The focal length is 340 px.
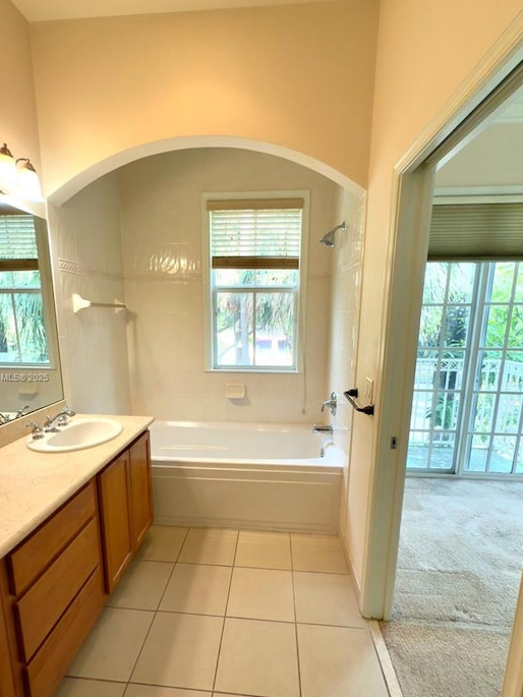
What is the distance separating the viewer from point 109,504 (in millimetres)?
1522

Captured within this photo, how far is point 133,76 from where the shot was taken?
1.89 m

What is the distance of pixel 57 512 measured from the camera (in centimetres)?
115

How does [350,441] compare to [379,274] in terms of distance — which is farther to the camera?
[350,441]

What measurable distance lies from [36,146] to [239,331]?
194 cm

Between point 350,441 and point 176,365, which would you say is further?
point 176,365

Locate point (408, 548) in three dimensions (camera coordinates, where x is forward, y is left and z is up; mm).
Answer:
(2150, -934, -1291)

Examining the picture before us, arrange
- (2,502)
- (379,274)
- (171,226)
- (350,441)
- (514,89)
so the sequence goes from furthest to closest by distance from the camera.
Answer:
(171,226), (350,441), (379,274), (2,502), (514,89)

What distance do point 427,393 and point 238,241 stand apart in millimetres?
2166

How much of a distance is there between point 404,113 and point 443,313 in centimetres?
198

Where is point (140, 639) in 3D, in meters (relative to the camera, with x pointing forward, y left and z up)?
(1.44, 0.56, -1.35)

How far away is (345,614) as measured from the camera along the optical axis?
5.38ft

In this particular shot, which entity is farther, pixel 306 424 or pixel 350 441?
pixel 306 424

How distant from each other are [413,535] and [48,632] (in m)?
2.16

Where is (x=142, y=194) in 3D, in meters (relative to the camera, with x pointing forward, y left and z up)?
(3.15, 1.07, 1.35)

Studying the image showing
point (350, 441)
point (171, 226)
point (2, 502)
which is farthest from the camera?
point (171, 226)

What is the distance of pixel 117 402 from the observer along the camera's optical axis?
2933 mm

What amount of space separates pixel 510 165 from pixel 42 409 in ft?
11.1

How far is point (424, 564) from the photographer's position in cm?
202

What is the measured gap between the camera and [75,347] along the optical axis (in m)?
2.27

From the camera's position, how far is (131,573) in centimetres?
183

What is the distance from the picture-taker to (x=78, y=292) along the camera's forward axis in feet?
7.72

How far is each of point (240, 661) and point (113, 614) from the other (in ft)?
2.24
